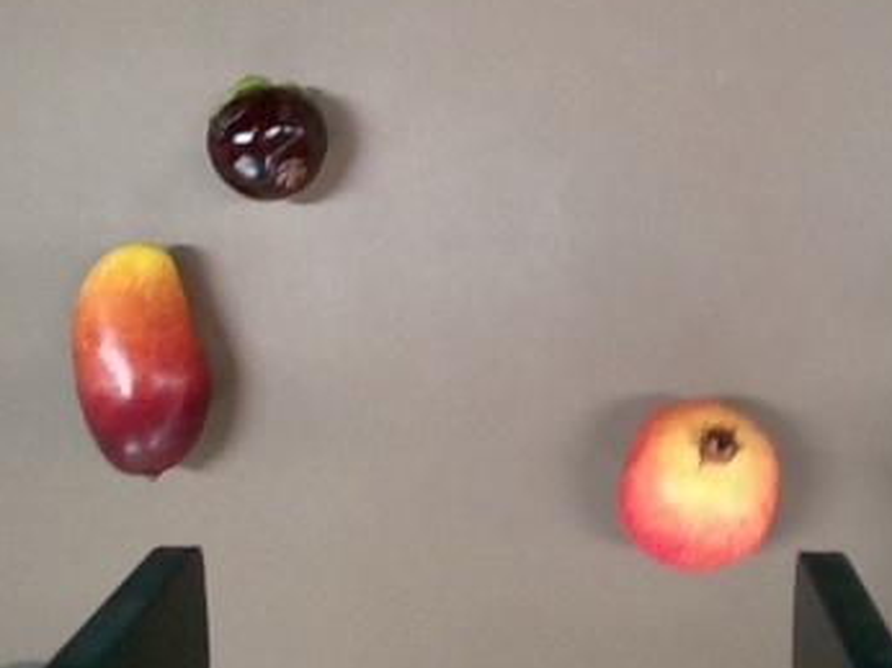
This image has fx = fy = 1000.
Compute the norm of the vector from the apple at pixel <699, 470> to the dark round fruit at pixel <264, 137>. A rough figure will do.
The distance is about 27 centimetres.
